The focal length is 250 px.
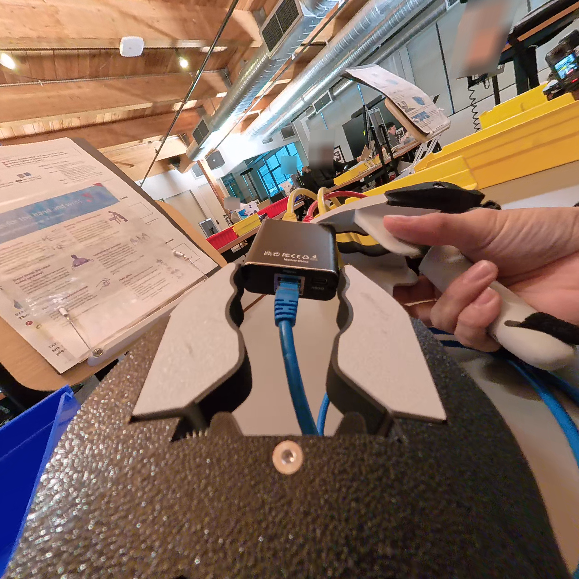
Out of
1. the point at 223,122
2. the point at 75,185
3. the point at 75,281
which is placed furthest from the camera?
the point at 223,122

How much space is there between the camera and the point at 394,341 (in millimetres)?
80

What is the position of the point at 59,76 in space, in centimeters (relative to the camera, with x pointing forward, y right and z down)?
(320.8, -298.1, -276.1)

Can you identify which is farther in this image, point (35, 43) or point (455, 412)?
point (35, 43)

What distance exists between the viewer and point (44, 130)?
397.9 cm

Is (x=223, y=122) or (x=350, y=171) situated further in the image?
(x=223, y=122)

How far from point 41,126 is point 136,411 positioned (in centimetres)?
596.5

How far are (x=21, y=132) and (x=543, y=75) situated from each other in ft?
25.879

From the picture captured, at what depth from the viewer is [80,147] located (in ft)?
1.726

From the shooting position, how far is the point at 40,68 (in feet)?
9.795

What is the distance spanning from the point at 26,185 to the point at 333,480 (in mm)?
638

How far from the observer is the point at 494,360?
7.37 inches

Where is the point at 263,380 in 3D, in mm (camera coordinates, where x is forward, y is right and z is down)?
(298, -31, 110)

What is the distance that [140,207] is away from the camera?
19.32 inches

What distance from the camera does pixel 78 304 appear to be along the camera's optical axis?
0.368 metres

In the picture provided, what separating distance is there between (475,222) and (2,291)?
0.539m

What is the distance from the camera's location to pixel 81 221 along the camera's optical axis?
43.0cm

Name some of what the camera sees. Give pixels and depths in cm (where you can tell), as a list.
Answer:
- table (536, 408): 14.9 cm
- blue cord (292, 341)
- switch (290, 260): 13.2 cm
